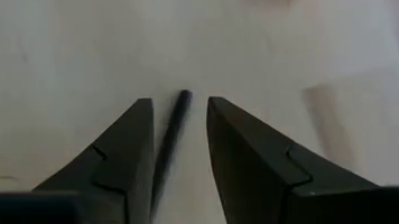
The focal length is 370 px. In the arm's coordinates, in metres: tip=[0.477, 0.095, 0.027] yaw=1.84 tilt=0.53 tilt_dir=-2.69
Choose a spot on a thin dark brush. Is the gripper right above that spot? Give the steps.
Thin dark brush: pixel (173, 132)
Where the gripper would land: (190, 120)
Error right in the picture: about -0.006 m
Error up in the picture: about -0.004 m
Picture right, in the arm's axes = (cos(yaw), sin(yaw)) = (cos(1.84), sin(1.84)) = (-0.266, 0.964)
Picture up, in the arm's axes = (-sin(yaw), cos(yaw)) = (-0.964, -0.266)
Move = error right * picture right + error up * picture up = -0.006 * (-0.266, 0.964) + (-0.004) * (-0.964, -0.266) = (0.005, -0.005) m
Target = tip + move = (0.477, 0.095) + (0.005, -0.005) = (0.482, 0.090) m
Length of the move = sqrt(0.005^2 + (-0.005)^2) = 0.007 m
Lined up (within 0.02 m)? 0.007 < 0.02, so yes
